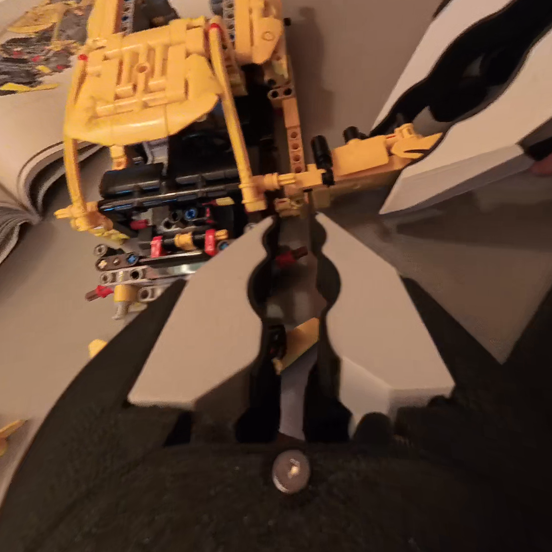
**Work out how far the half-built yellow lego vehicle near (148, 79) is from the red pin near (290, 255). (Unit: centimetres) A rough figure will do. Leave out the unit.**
10

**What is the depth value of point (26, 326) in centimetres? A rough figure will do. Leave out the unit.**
20

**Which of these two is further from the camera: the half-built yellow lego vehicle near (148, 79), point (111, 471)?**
half-built yellow lego vehicle near (148, 79)

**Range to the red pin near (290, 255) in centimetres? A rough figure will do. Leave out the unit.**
16

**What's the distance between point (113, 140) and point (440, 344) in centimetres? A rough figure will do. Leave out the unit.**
14

